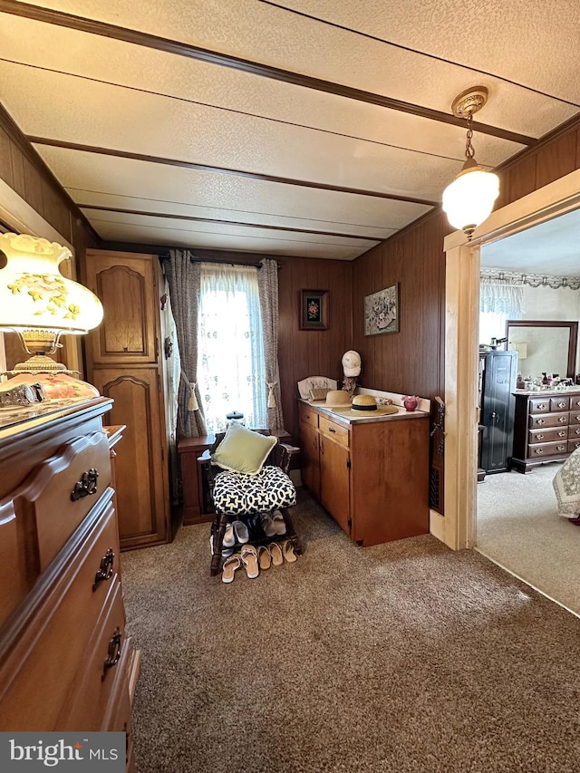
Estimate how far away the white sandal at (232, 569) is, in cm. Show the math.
Edge pixels: (237, 554), (223, 582)
Physical span ≈ 20.0 cm
Span in pixels = √((237 - 223)² + (582 - 554)²) = 31 px
Focal length ≈ 310 px
Depth = focal length · physical span / span in pixels = 310 · 20.0 / 31 = 200.0 cm
